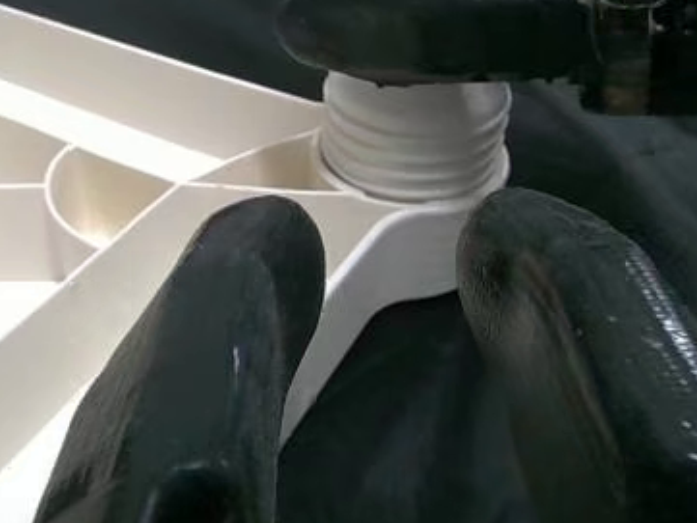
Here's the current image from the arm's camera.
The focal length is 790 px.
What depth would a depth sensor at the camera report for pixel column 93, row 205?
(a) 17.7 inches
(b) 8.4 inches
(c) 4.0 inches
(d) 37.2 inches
b
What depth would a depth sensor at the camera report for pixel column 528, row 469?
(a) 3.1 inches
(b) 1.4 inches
a
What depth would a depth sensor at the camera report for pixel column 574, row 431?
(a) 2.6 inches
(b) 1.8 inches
a
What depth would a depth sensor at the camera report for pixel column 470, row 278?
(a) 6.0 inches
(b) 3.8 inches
b
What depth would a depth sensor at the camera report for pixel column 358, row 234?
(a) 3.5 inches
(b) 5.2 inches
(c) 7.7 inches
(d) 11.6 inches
c
